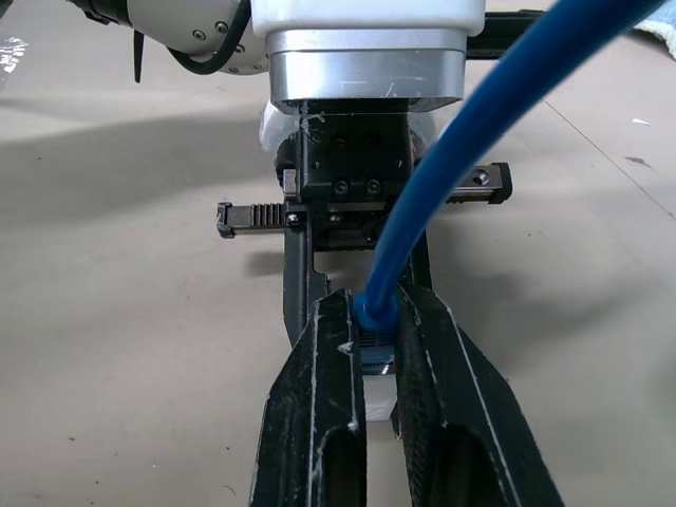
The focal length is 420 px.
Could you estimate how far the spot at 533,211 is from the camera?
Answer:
209 millimeters
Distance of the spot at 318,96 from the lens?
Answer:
92 millimeters
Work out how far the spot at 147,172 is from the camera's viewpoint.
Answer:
223 millimeters
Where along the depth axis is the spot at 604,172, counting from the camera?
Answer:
236 millimeters
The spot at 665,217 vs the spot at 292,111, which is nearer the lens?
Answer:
the spot at 292,111
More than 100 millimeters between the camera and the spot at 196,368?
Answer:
yes
